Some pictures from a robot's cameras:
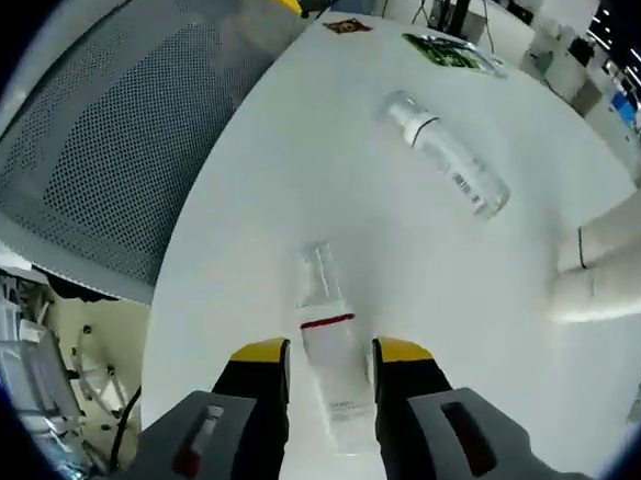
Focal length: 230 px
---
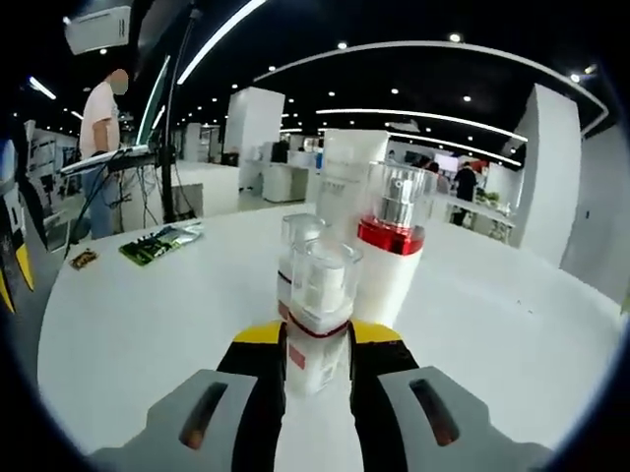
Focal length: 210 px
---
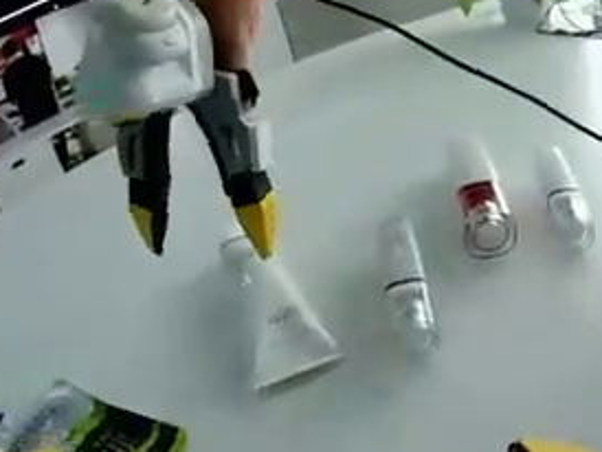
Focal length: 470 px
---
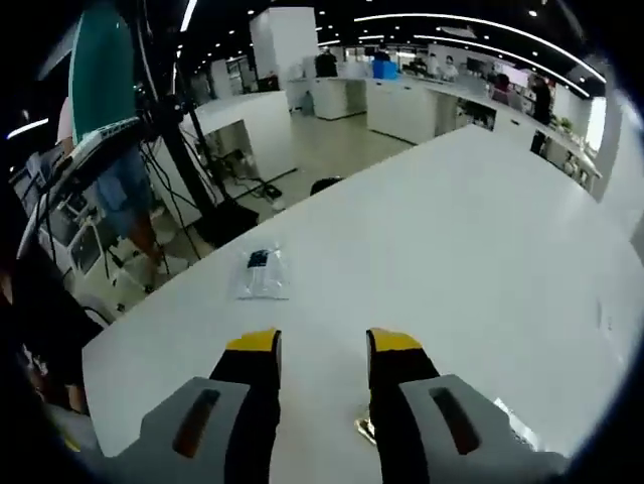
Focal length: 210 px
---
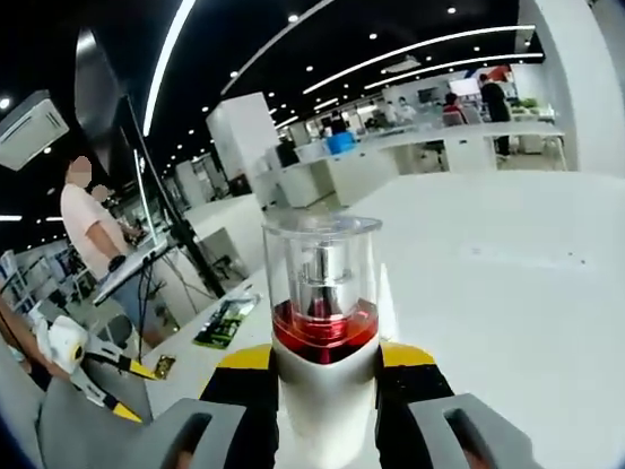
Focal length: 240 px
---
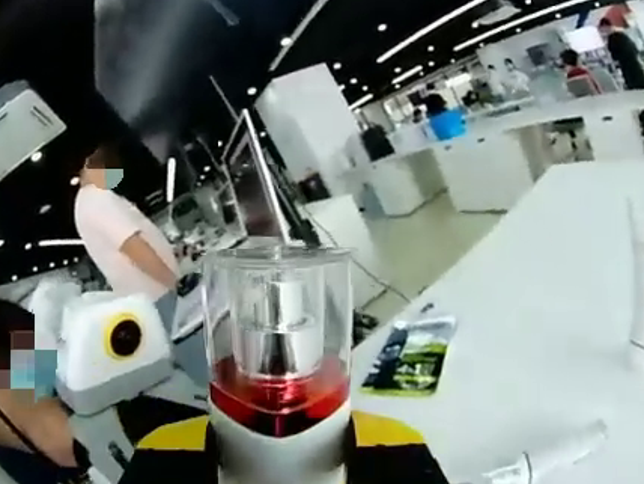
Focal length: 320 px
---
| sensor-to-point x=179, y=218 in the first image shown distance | 6.5 inches |
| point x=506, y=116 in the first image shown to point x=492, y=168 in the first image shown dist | 4.5 inches |
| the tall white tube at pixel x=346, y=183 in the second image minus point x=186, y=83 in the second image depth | -120.8 inches |
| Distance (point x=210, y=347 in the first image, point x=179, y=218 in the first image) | 4.1 inches |
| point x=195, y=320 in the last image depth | 18.2 inches |
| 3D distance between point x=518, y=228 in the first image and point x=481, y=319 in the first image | 3.5 inches |
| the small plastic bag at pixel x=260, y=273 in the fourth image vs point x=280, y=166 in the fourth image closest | The small plastic bag at pixel x=260, y=273 in the fourth image |
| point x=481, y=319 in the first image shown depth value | 5.1 inches |
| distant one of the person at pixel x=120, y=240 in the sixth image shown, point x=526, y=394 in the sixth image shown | The person at pixel x=120, y=240 in the sixth image shown |
